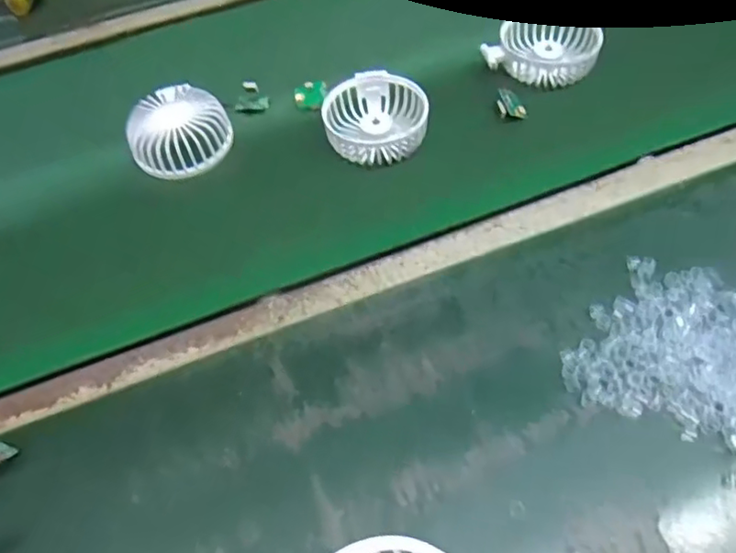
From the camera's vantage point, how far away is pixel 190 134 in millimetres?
527

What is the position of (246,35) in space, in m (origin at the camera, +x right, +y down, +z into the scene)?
(-0.125, -0.248, 0.644)

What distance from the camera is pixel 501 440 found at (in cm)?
37.2

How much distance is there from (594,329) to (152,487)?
0.956 ft

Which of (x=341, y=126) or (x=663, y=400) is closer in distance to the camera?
(x=663, y=400)

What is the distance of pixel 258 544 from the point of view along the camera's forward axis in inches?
13.79

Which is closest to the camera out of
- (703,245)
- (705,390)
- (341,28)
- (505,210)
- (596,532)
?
(596,532)

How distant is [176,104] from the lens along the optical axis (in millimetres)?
541

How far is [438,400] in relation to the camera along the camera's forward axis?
0.389 metres

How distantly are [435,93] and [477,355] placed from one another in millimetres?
268

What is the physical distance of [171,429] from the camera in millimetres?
388

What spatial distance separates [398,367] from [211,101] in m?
0.304

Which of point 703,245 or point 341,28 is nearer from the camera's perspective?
point 703,245

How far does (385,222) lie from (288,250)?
0.087 m

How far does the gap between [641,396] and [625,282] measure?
0.277 ft

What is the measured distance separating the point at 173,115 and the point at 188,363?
0.231 m

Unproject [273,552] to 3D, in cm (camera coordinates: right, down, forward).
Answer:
(-5.2, 15.3, 34.7)

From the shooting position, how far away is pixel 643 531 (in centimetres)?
33.6

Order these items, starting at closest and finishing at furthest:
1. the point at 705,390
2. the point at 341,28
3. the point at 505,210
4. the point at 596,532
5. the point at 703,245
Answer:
the point at 596,532
the point at 705,390
the point at 703,245
the point at 505,210
the point at 341,28

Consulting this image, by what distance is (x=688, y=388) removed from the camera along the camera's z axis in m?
0.376

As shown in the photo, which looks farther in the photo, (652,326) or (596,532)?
(652,326)

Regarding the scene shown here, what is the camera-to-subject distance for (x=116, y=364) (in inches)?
16.86

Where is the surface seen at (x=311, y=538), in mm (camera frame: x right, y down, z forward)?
(-31, 146, 349)
